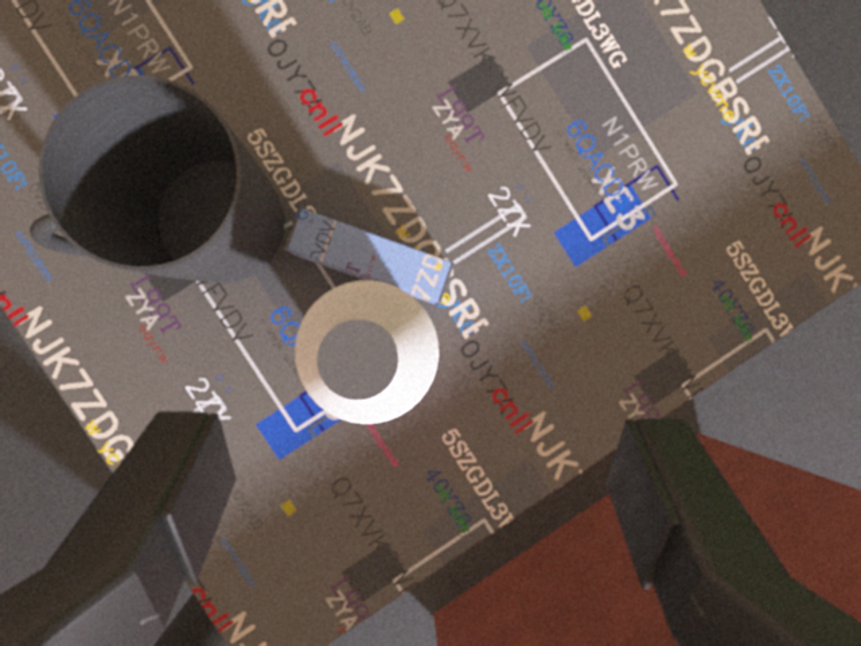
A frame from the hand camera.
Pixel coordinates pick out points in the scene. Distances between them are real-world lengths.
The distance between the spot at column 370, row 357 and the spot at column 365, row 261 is 0.18 m.
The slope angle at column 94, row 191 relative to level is 89°.
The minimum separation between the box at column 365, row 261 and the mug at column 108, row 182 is 0.01 m.
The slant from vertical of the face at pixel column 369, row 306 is 28°.
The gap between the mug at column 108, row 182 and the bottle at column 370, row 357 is 0.06 m.
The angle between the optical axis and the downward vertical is 4°.
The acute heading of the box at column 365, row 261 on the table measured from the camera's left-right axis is 19°.
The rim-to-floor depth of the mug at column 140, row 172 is 0.12 m.
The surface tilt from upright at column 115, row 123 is 1°.
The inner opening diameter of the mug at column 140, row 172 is 0.10 m.
